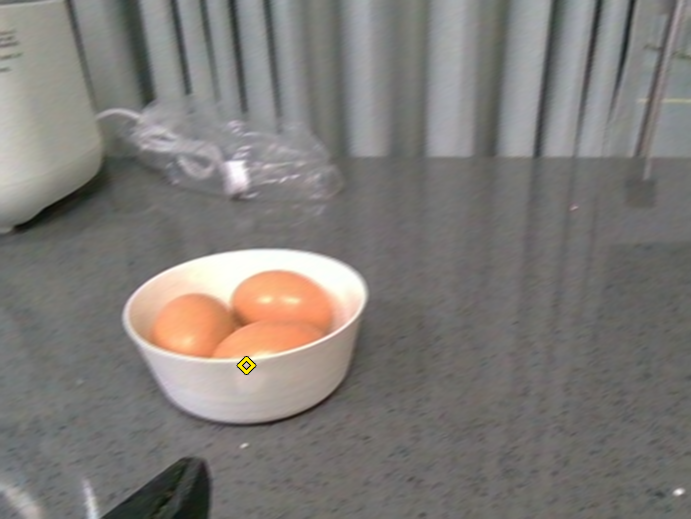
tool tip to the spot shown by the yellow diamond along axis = 16cm.
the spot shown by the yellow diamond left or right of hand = Left.
